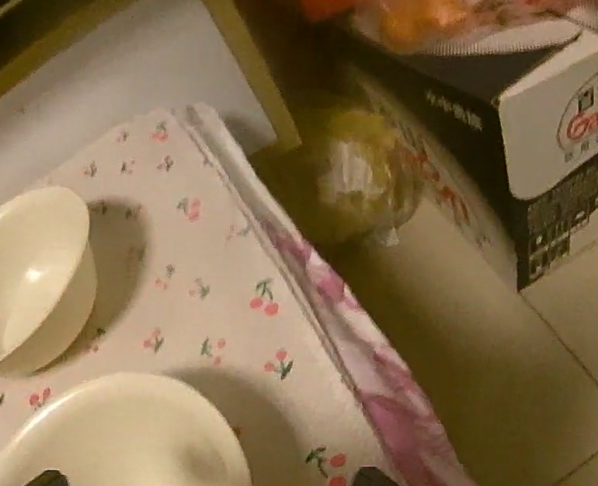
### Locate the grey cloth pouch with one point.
No grey cloth pouch in view, so I can't say.

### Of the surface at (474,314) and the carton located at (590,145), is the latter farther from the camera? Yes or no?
no

